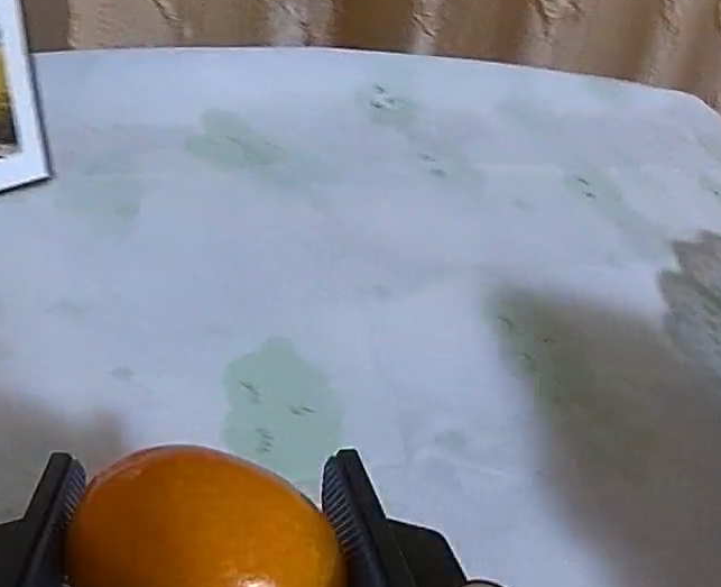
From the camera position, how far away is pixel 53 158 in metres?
0.34

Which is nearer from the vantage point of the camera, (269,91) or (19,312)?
(19,312)

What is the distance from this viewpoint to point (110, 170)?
0.34 meters

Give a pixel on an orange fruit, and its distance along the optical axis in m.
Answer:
[206,563], 0.085 m

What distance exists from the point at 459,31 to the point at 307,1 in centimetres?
24.1

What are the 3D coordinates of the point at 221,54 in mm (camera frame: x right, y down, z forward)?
(-85, -155, 421)

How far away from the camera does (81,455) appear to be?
0.714ft

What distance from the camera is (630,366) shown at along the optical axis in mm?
310

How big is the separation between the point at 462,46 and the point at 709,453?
0.61 m

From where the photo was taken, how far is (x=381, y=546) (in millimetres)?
89

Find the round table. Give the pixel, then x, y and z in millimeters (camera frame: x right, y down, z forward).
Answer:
(324,227), at (-17, -32, 340)

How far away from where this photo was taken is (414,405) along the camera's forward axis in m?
0.27

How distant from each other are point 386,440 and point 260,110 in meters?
0.24

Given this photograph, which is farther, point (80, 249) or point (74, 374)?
point (80, 249)

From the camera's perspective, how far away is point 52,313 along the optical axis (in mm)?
263

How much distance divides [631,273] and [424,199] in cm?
12.5

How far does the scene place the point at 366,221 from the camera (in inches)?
13.76

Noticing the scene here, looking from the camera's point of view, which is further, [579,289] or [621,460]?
[579,289]

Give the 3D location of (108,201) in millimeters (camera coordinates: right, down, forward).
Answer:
(-124, -46, 324)
